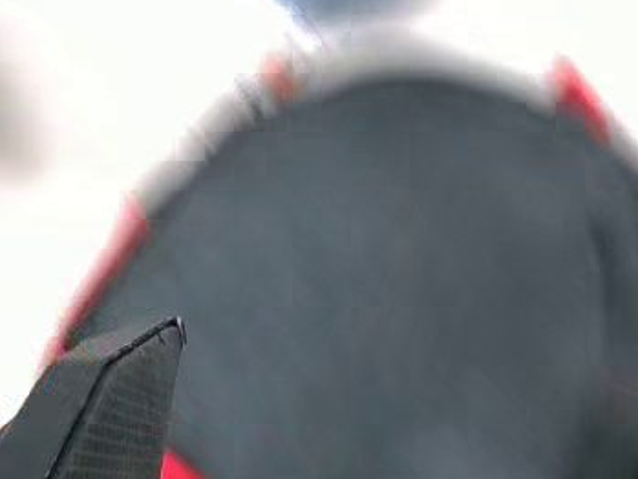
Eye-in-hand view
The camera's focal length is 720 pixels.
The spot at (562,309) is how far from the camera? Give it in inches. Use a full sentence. The estimated depth of the spot at (562,309) from the camera is 7.7 inches.
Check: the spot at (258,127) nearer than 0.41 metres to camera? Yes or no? Yes
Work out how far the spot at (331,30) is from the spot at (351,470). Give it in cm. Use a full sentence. In the real scene, the spot at (331,30) and the spot at (351,470) are separated by 16.1 centimetres, point to point.
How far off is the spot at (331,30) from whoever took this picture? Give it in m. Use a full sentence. In camera coordinates, the spot at (331,30) has a depth of 0.273 metres.
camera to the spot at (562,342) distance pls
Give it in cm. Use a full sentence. In camera coordinates, the spot at (562,342) has a depth of 19.3 centimetres.
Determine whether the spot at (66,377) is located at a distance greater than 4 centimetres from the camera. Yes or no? Yes
